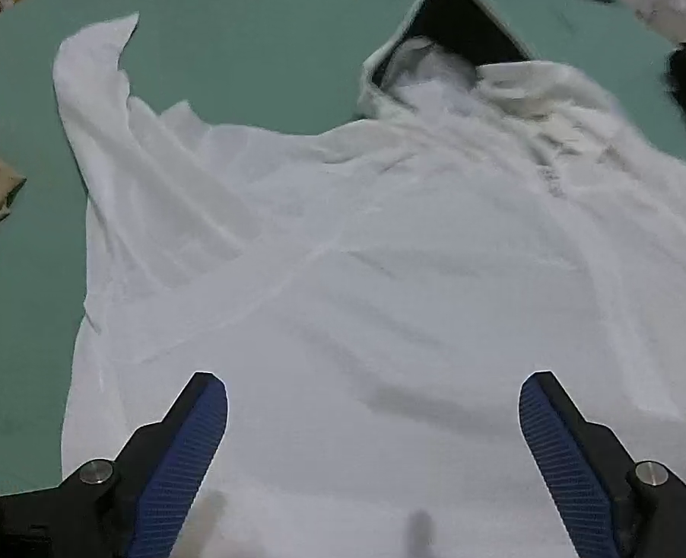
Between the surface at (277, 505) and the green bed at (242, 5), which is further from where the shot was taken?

the green bed at (242, 5)

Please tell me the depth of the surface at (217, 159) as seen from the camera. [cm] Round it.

31 cm

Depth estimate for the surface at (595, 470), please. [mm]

71 mm

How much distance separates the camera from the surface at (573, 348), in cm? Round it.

24 cm

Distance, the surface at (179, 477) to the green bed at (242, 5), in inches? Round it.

25 in

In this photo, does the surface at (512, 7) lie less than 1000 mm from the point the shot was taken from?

yes

